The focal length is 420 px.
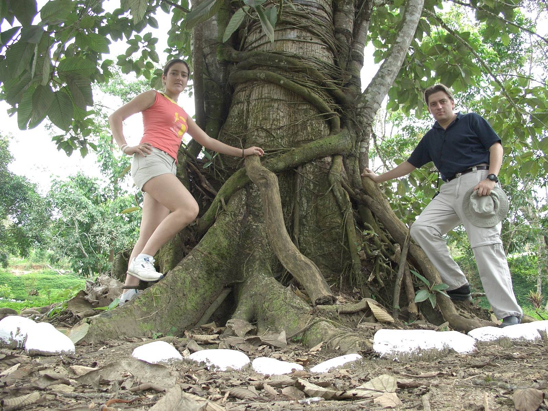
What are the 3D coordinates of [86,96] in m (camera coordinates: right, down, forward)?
(-0.77, -0.45, 1.72)

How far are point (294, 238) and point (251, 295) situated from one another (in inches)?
23.9

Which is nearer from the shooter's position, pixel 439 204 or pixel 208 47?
pixel 439 204

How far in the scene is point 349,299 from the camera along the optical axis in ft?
9.09

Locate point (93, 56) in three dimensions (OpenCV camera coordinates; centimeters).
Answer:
(-149, -123, 345)

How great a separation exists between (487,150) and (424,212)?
561 mm

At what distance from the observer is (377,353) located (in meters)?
1.74

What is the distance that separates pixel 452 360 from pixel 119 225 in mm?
13366

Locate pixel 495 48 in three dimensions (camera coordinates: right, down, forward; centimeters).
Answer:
(561, -398, 1054)

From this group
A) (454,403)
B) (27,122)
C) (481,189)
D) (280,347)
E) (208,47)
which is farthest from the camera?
(208,47)

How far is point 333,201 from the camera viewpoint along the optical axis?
124 inches

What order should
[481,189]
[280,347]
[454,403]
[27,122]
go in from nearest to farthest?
[454,403] < [27,122] < [280,347] < [481,189]

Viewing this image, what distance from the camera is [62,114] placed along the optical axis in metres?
1.65

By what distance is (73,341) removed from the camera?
2020 millimetres

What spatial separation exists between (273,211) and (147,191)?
2.63 ft

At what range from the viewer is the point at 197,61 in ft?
12.5

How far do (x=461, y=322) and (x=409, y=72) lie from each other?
10.6ft

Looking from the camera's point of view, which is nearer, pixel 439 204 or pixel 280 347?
pixel 280 347

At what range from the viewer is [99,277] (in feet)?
12.3

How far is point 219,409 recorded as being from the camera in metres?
1.11

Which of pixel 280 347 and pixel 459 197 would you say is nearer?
pixel 280 347

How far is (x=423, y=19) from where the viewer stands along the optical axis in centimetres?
451

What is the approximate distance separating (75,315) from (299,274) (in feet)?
5.02
